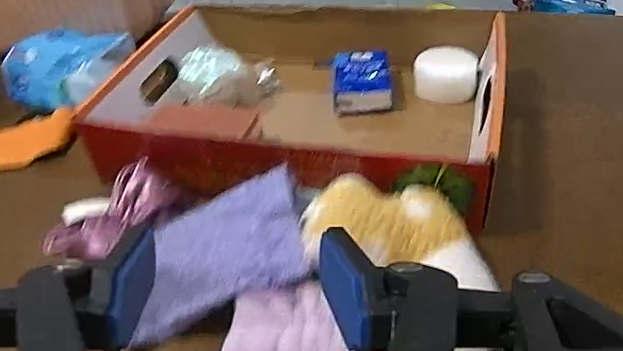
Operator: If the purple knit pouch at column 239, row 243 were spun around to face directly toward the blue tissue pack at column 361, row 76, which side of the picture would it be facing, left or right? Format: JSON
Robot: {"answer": "right"}
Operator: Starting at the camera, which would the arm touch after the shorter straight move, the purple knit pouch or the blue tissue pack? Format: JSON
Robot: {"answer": "the purple knit pouch"}
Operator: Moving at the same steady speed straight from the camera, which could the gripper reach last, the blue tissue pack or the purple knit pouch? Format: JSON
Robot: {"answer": "the blue tissue pack"}
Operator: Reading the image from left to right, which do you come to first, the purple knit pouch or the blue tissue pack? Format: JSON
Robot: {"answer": "the purple knit pouch"}
